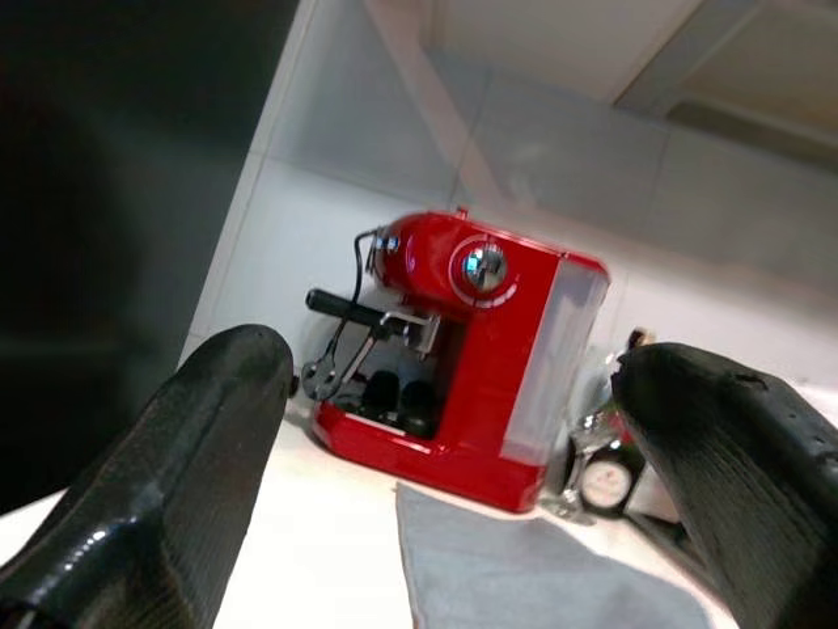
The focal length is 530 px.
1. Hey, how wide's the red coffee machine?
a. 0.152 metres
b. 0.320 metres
b
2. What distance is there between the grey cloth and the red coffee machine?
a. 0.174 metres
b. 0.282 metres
b
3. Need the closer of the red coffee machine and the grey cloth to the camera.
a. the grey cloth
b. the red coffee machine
a
